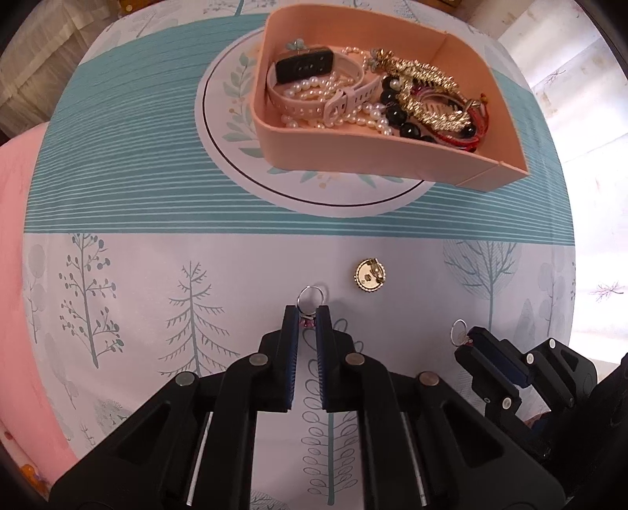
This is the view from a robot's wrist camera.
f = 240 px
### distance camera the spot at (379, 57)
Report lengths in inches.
5

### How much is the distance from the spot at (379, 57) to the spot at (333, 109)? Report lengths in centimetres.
8

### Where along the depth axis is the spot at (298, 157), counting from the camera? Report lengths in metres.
0.12

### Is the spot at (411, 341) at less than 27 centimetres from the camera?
Yes.

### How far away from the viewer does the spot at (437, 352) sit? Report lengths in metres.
0.14

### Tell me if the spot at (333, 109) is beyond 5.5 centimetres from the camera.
Yes.

